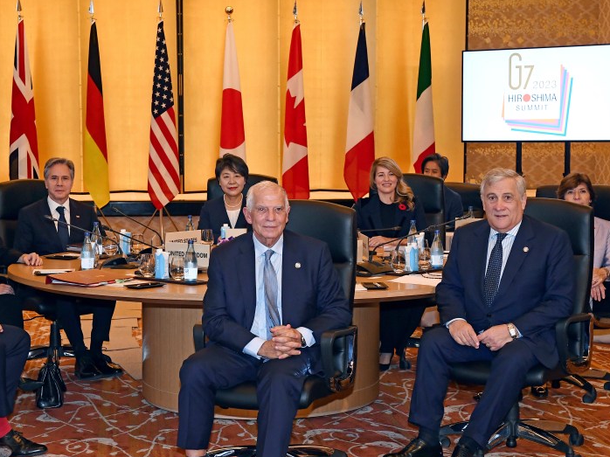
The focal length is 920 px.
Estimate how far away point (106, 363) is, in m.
5.664
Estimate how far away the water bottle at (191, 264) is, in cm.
442.2
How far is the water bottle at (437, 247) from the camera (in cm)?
495.7
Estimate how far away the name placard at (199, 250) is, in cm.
464.1
